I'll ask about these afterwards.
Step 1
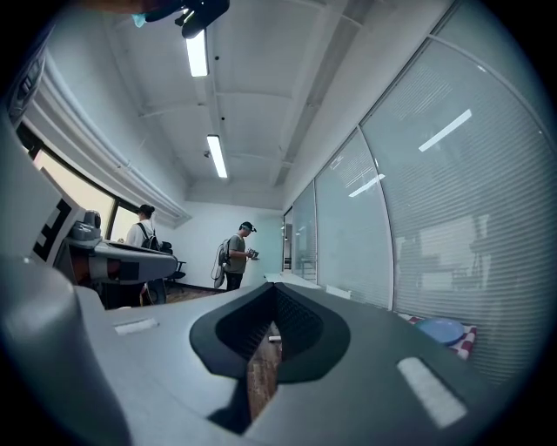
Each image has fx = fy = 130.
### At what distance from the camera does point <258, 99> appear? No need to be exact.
I'd say 6 ft.

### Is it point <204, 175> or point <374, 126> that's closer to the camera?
It's point <374, 126>.

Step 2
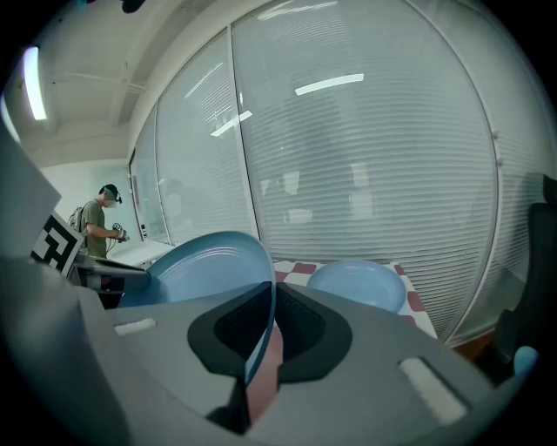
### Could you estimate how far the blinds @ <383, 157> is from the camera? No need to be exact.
The camera is 1 ft from the blinds @ <383, 157>.

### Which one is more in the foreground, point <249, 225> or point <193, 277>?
Looks like point <193, 277>.

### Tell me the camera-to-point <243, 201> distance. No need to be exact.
The camera is 2 ft from point <243, 201>.

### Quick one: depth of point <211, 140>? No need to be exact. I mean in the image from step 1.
I'd estimate 6 ft.

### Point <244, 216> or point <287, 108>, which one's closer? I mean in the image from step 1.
Point <287, 108> is in front.

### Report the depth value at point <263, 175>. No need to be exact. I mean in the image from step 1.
12 ft from the camera.

